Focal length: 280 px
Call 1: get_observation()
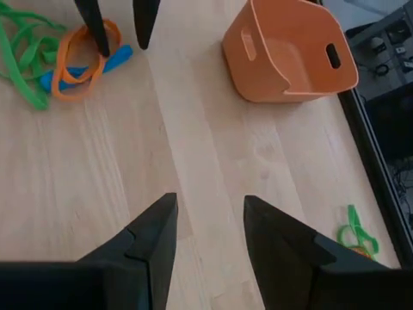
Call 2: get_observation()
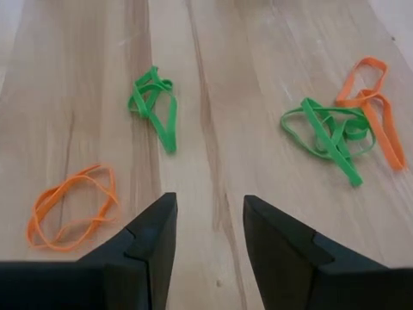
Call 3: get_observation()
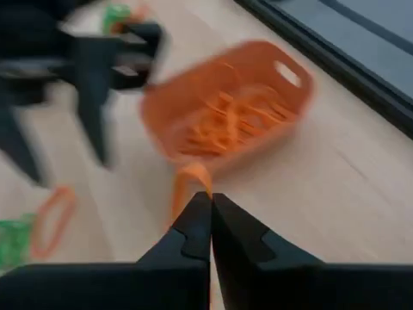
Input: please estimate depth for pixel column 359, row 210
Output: 24.6 cm or so.
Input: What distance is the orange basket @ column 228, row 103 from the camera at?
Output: Looks like 30.0 cm.
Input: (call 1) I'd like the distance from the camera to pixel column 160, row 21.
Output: 26.8 cm, roughly.
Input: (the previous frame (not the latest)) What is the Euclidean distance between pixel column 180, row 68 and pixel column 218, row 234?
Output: The distance is about 15.3 cm.
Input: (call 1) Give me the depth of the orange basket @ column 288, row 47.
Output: The camera is 37.4 cm from the orange basket @ column 288, row 47.
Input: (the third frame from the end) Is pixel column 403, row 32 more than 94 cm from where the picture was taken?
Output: Yes.
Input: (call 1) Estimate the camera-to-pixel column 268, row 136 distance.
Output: 30.8 cm or so.
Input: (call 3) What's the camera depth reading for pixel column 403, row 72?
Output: Somewhere near 129.3 cm.
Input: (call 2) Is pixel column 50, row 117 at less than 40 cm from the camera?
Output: Yes.
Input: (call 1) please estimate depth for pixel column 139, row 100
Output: 23.0 cm or so.
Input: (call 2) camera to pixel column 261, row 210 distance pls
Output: Depth: 9.0 cm.
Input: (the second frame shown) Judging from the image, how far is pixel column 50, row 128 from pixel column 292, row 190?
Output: Approximately 19.9 cm.
